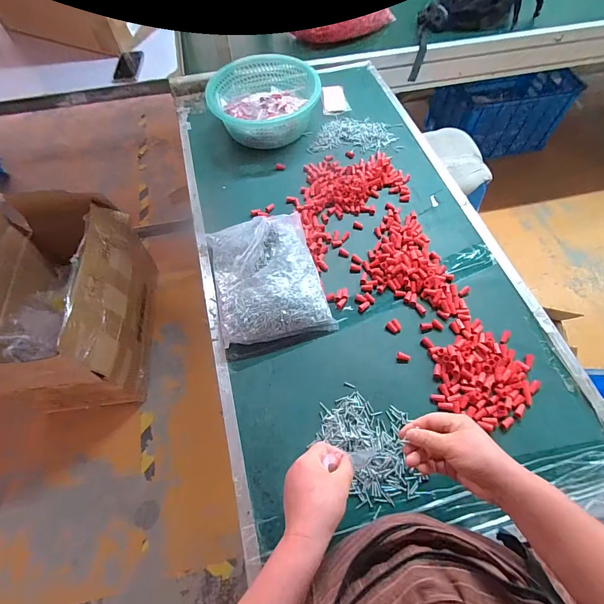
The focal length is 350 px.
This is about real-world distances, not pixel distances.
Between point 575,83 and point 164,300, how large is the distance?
231.5cm

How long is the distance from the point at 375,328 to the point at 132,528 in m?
1.11

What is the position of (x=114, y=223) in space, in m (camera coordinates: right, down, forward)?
(-0.666, -0.280, 1.232)

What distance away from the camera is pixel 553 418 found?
55.7 centimetres

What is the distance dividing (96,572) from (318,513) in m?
1.17

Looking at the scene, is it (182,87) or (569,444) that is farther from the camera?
(182,87)

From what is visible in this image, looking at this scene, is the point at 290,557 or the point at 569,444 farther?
the point at 569,444

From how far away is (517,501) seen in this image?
14.23 inches

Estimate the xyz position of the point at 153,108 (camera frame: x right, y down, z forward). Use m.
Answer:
(-0.956, -1.241, 2.229)

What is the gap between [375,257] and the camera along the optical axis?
2.319 ft

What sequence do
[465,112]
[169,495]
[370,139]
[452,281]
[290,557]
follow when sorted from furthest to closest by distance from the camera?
[465,112] → [169,495] → [370,139] → [452,281] → [290,557]

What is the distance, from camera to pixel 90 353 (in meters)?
1.00

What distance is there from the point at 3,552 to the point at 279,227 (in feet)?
4.70

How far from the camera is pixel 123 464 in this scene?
123.7 cm

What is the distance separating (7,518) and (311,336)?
4.429 feet

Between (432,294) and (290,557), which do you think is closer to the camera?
(290,557)

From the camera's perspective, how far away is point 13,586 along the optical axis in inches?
42.48

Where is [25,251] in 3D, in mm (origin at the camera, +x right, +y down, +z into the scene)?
(-1034, -190, 1301)

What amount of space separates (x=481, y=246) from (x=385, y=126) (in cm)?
42.5

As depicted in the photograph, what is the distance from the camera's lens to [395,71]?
1114 millimetres

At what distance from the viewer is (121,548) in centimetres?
112.2

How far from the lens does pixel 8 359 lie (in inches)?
43.77

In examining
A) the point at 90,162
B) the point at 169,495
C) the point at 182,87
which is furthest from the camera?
the point at 90,162
